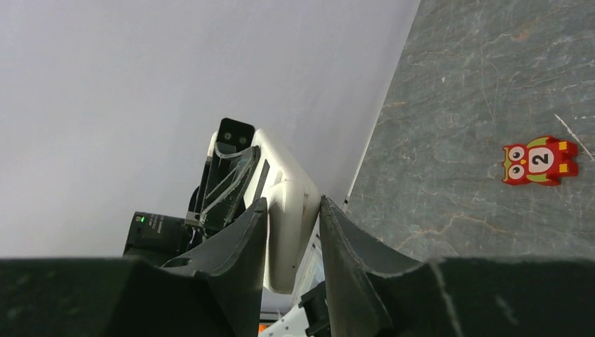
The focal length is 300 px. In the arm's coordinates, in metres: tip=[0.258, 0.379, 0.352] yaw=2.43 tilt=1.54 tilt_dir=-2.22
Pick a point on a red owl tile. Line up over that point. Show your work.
Red owl tile: pixel (538, 161)
Spot straight below the gripper: (293, 204)
Gap right in the picture ≈ -0.002 m
Gap up in the picture ≈ 0.133 m
Picture right, in the arm's axes = (cos(yaw), sin(yaw)) = (cos(2.43), sin(2.43)) = (-0.757, 0.653)
Picture up, in the arm's axes = (-sin(yaw), cos(yaw)) = (-0.653, -0.757)
Move = gap right * picture right + gap up * picture up = -0.002 * (-0.757, 0.653) + 0.133 * (-0.653, -0.757) = (-0.085, -0.102) m
New position = tip + move = (0.258, 0.379) + (-0.085, -0.102) = (0.173, 0.277) m
Length of the move = sqrt((-0.085)^2 + (-0.102)^2) = 0.133 m
Lined up already (within 0.02 m)? 0.133 >= 0.02, so no
